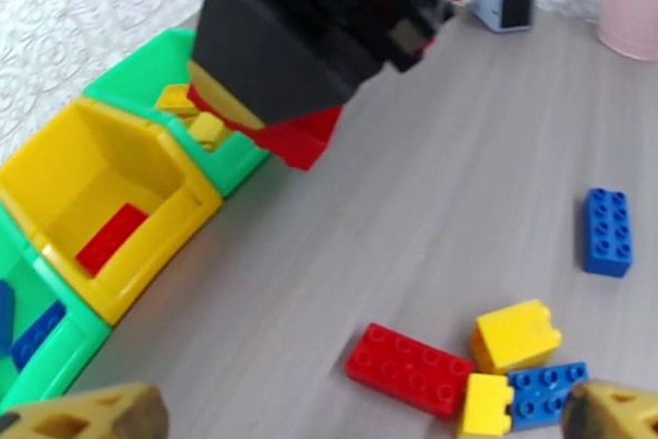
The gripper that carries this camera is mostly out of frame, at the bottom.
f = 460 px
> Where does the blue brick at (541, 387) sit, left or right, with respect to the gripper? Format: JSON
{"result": "right"}
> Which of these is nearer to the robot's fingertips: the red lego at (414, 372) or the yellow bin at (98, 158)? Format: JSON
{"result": "red lego"}
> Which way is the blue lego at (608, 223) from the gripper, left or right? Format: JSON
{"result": "right"}
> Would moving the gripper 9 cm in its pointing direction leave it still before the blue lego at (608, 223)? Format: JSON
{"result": true}
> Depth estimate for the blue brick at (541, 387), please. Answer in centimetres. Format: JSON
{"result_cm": 21.1}
